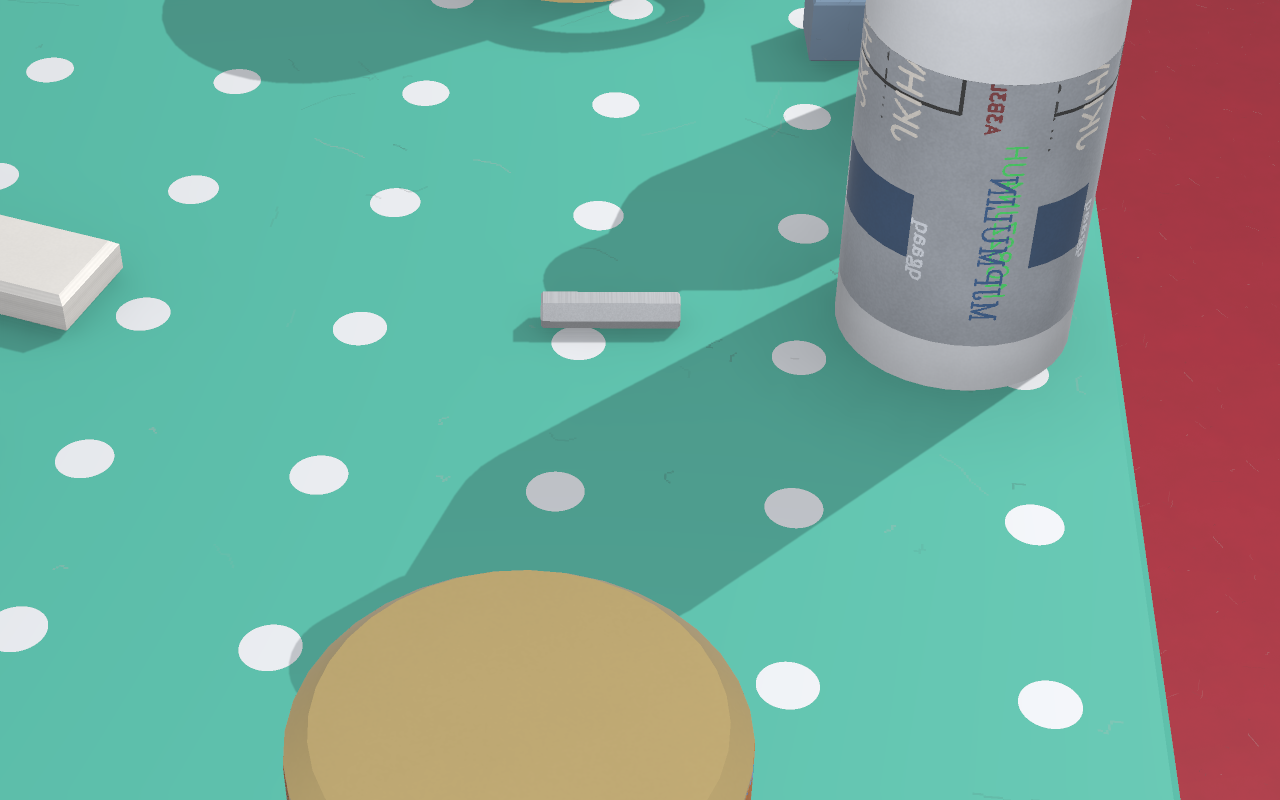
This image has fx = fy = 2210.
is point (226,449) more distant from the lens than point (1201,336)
no
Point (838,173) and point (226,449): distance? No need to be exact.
8 inches
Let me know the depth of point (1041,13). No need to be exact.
20 inches
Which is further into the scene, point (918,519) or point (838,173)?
point (838,173)
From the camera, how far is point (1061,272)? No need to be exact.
22 inches
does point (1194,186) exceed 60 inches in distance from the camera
yes
